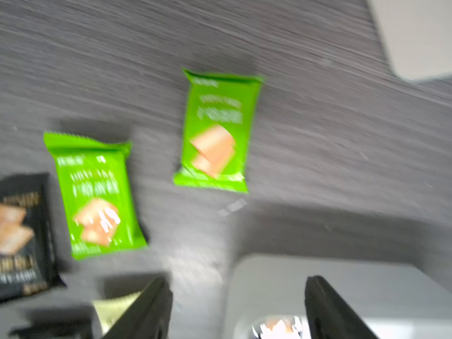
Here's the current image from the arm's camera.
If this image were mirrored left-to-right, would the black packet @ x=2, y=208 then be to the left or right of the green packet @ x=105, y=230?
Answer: right
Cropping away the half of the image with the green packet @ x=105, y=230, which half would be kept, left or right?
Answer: right
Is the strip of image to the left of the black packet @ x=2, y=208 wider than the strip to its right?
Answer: no
